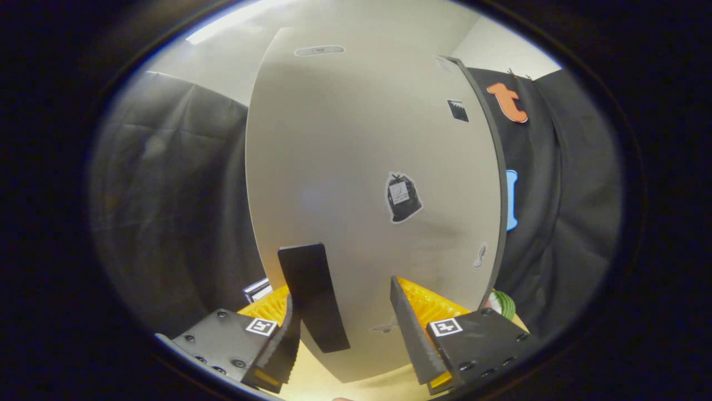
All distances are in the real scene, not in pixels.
distance point (512, 166) and point (246, 275)

about 1.405 m

distance point (210, 210) and point (237, 277)

about 0.400 m

distance point (229, 236) and point (234, 283)

about 0.275 m

Find the distance between point (229, 236) and the camera.

about 0.722 m

Estimate how far from the lens point (234, 283) is.

about 0.667 m

Quick one: depth of point (237, 277)?

about 0.701 m

